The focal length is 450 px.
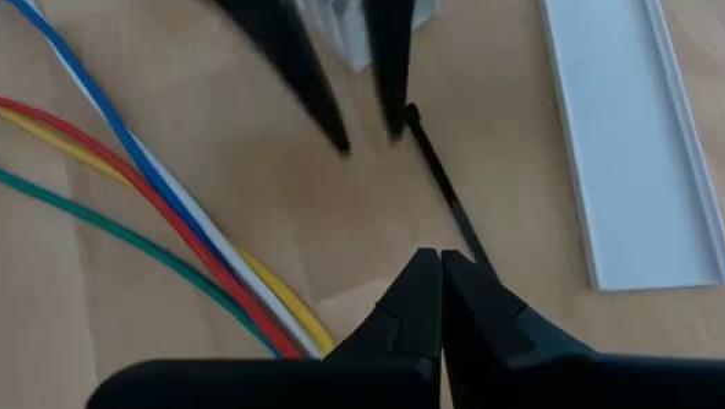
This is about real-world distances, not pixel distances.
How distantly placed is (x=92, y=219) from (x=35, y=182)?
38 millimetres

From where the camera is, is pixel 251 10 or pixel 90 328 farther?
pixel 90 328

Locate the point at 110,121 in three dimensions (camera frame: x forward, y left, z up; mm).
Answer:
(213, 117, 39)

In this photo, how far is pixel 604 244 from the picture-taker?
0.579 ft

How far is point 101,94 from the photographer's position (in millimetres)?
220

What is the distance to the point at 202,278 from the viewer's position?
18.9 cm

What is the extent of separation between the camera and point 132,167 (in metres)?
0.208

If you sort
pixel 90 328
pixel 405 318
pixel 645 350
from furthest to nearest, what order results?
pixel 90 328, pixel 645 350, pixel 405 318

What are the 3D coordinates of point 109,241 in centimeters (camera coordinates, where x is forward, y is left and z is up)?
(19.9, 10.9, -1.6)

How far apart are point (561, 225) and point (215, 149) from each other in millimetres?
156

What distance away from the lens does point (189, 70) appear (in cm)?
22.1

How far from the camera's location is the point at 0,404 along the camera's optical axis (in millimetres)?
184

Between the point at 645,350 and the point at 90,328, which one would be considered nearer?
the point at 645,350

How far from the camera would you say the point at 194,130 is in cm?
21.1

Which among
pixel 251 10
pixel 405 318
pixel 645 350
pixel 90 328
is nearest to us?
pixel 405 318

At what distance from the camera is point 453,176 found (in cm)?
19.2

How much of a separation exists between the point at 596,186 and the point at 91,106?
237 mm

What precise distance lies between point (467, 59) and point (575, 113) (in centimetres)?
5.6

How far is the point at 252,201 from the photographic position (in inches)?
7.80

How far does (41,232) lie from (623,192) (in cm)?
25.4

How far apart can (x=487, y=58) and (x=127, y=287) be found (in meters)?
0.190

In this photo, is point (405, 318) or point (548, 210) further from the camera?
point (548, 210)

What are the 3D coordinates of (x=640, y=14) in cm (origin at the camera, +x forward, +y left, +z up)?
(20.7, -13.7, 9.3)
